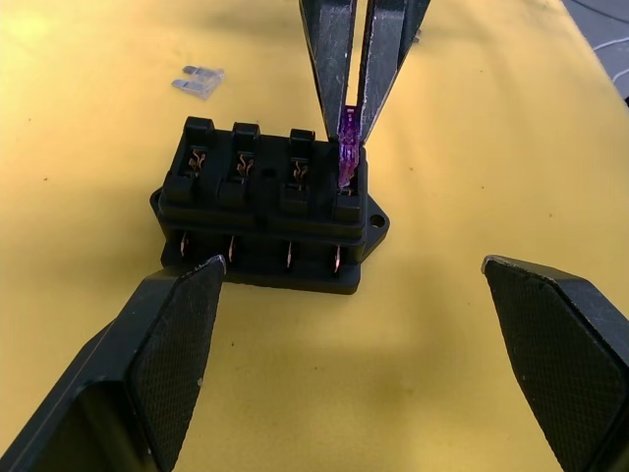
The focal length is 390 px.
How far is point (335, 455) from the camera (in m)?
0.11
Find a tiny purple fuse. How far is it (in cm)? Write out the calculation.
Pixel: (348, 133)
Edge pixels: (348, 185), (350, 106)
Size in the image = √((350 - 348)² + (185 - 106)²) = 79 px
True size ≈ 2.3 cm
Distance from the camera = focal length · true size / size in the image = 390 · 2.3 / 79 = 11.4 cm
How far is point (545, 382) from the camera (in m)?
0.07
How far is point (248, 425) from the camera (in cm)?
10.9
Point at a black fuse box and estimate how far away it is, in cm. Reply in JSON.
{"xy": [250, 197], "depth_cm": 11.8}
